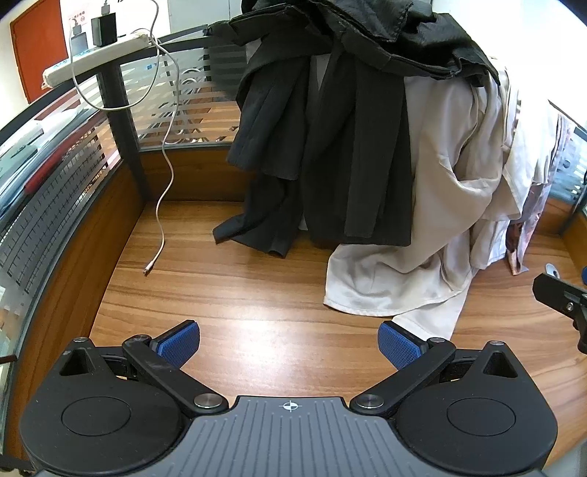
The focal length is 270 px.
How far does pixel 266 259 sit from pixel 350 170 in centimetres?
20.8

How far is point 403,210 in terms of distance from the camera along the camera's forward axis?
0.388 metres

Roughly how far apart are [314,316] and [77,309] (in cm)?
38.1

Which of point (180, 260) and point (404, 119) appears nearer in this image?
point (404, 119)

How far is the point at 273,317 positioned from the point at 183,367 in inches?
6.03

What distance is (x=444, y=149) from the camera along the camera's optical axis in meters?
0.304

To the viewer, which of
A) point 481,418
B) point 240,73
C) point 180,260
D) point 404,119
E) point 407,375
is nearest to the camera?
point 481,418

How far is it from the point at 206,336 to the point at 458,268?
45.1cm

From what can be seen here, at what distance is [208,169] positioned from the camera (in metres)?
0.507

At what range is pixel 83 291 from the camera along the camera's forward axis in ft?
1.161

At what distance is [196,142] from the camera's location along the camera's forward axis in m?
0.471

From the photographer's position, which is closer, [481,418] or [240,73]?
[481,418]

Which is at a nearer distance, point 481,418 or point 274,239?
point 481,418

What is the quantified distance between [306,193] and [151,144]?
32.9cm

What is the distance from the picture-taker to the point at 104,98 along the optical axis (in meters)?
0.355

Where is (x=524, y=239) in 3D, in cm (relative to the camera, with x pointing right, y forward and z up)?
(54.4, 46.7, 2.8)

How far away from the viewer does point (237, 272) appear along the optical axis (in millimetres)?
453

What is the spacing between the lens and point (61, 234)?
31.0 cm

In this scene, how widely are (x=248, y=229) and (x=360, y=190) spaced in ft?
0.745

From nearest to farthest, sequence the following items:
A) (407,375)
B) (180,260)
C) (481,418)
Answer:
(481,418)
(407,375)
(180,260)

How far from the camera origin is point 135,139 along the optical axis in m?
0.452

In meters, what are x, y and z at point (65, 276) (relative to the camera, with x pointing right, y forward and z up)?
(-0.337, 0.311, -0.038)

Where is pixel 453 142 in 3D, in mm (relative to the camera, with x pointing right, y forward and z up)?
(225, 310, 149)
